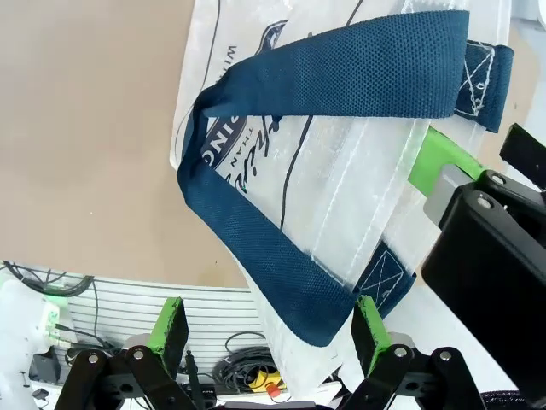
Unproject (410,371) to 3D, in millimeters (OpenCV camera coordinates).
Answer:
(44, 50, 88)

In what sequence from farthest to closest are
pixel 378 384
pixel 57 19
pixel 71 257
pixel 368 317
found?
pixel 71 257, pixel 57 19, pixel 368 317, pixel 378 384

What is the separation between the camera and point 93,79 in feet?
0.938

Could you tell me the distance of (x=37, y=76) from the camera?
0.254m

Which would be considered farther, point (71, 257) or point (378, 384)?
point (71, 257)

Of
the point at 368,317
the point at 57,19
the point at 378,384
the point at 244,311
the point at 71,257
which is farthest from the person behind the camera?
the point at 244,311

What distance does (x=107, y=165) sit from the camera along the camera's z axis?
0.345m

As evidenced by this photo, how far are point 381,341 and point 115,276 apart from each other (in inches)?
17.55

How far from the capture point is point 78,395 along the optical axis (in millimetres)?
68

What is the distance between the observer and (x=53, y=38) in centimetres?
23.9

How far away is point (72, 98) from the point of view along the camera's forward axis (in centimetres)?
28.7

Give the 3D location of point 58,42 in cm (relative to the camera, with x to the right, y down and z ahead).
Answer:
(-25.3, -20.5, 24.5)

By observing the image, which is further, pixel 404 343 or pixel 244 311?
pixel 244 311

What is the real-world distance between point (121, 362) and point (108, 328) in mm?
780

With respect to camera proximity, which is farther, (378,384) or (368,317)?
(368,317)

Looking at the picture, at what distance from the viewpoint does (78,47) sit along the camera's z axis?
0.259 meters

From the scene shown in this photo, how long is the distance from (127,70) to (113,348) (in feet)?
2.531

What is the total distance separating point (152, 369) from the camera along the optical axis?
0.275 ft

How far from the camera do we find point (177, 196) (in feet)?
1.315

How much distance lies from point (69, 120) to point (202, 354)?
723 mm

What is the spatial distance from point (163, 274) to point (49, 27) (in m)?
0.392

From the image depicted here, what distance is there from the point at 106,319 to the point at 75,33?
68.5cm

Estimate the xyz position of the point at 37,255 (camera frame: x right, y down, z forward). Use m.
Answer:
(-0.367, 0.053, 0.367)
